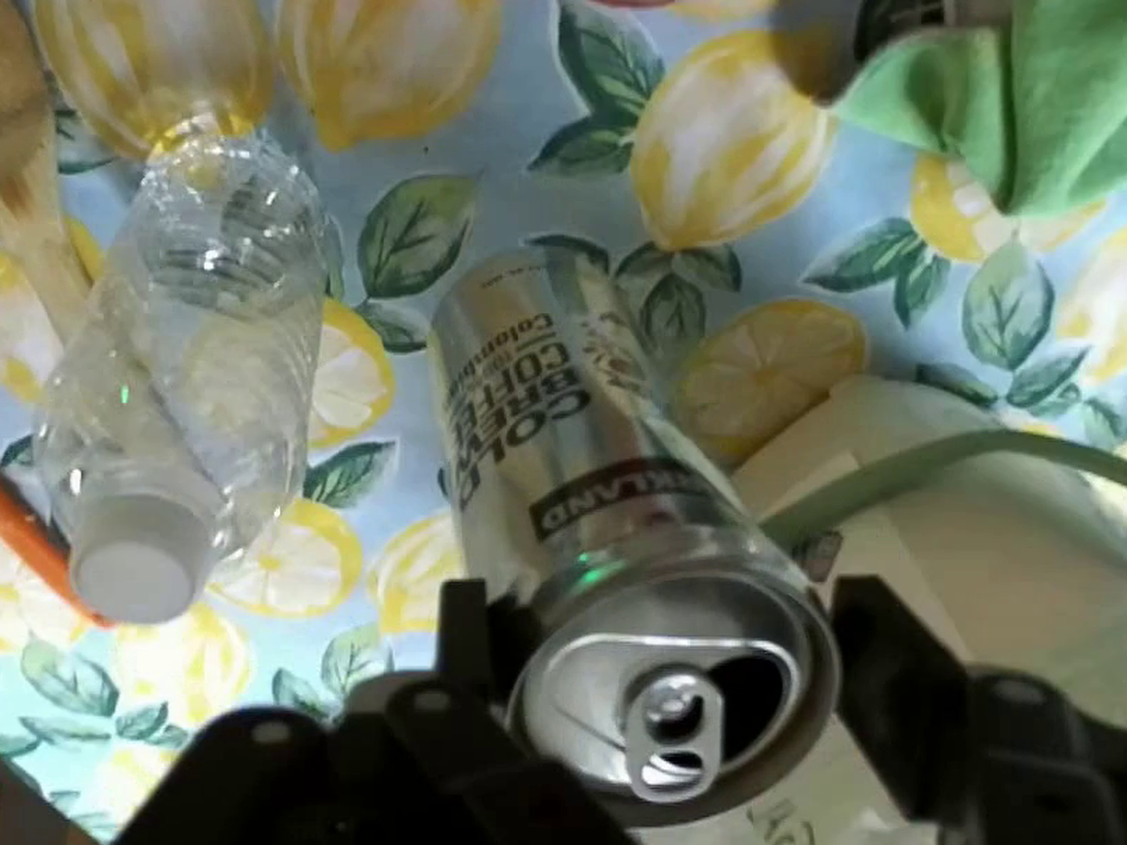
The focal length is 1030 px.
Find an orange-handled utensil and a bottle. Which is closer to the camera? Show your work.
Orange-handled utensil: at (16, 526), depth ≈ 42.7 cm
Bottle: at (177, 389), depth ≈ 23.2 cm
Compare the depths: 23.2 < 42.7
Closer to the camera: bottle
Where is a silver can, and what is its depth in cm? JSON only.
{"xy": [675, 690], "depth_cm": 15.7}
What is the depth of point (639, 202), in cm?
37.4
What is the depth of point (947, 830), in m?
0.127
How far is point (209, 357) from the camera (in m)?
0.244
